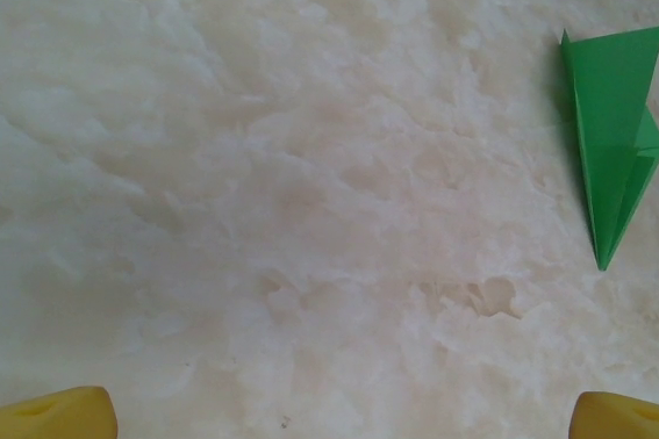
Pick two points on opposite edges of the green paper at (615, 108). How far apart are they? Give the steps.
True span: about 16.2 cm
Opposite edges: (612, 35), (622, 233)
Apparent span = sqrt((622 - 612)^2 + (233 - 35)^2) = 198 px
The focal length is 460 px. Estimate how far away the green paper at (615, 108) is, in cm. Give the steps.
Depth = focal length * true span / apparent span = 460 * 16.2 / 198 = 37.6 cm
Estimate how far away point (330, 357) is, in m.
0.236
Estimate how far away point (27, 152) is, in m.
0.203
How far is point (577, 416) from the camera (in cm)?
9.3
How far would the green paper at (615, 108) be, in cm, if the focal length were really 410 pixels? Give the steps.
Depth = focal length * true span / apparent span = 410 * 16.2 / 198 = 33.5 cm
